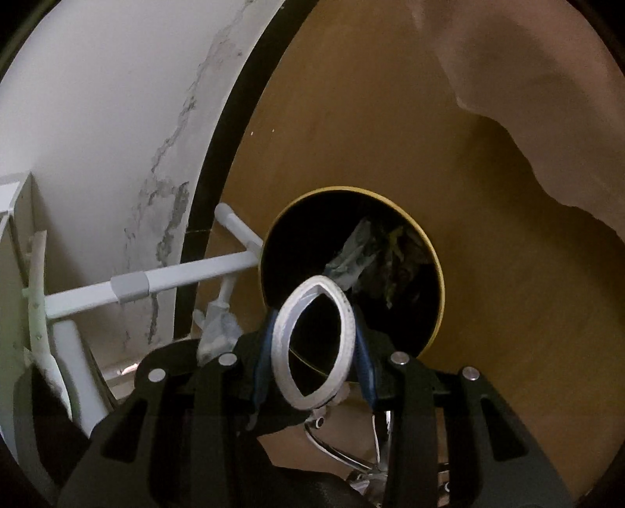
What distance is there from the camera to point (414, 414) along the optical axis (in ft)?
0.154

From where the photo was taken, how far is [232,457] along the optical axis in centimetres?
4.1

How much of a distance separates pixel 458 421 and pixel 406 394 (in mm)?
21

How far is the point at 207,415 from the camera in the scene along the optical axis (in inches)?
1.90

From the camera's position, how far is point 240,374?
0.232 feet

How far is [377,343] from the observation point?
8.6 cm

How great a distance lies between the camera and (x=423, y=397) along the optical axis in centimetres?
5.3

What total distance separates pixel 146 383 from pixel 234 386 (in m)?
0.030

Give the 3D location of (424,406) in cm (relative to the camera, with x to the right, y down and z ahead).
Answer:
(2.9, 3.9, 4.9)

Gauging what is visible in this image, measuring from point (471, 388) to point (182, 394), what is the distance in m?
0.088

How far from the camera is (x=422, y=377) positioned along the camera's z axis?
62 mm

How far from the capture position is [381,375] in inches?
2.79

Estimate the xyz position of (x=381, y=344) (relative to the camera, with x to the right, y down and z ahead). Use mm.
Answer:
(26, 33, 85)

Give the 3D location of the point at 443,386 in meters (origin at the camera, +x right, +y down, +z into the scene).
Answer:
(0.042, 0.041, 0.061)

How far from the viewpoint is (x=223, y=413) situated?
50 mm
